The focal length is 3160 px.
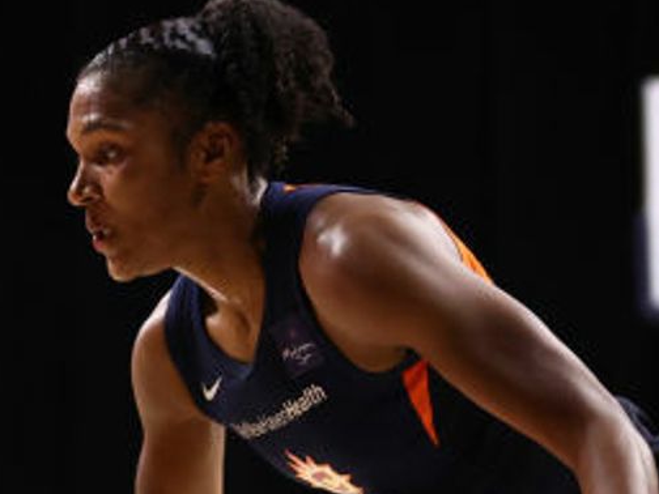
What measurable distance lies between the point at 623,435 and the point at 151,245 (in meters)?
0.85

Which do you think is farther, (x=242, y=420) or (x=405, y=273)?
(x=242, y=420)

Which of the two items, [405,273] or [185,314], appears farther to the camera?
[185,314]

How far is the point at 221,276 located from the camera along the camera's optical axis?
3920 millimetres

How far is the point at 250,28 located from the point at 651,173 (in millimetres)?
7271

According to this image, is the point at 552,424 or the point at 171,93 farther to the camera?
the point at 171,93

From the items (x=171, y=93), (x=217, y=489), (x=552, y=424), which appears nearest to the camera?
(x=552, y=424)

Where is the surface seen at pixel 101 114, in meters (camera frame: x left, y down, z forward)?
(0.27, -0.16, 3.77)

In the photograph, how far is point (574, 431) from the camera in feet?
10.5

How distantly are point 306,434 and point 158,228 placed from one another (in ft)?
1.02

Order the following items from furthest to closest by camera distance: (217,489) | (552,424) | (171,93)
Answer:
1. (217,489)
2. (171,93)
3. (552,424)

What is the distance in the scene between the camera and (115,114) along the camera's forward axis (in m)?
3.77

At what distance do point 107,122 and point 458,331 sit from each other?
2.18 feet

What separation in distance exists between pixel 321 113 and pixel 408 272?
73 centimetres

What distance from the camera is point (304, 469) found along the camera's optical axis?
13.3 feet

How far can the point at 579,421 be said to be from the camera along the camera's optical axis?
3.21m

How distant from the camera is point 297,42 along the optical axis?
3.98 metres

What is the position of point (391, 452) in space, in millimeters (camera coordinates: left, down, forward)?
(-75, 247, 3795)

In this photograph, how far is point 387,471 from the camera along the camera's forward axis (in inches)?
151

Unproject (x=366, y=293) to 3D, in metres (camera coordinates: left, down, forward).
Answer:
(-0.04, 0.05, 3.40)

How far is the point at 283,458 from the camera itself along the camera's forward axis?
4.07m

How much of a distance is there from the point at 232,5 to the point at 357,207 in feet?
1.51

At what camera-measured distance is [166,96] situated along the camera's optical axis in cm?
379
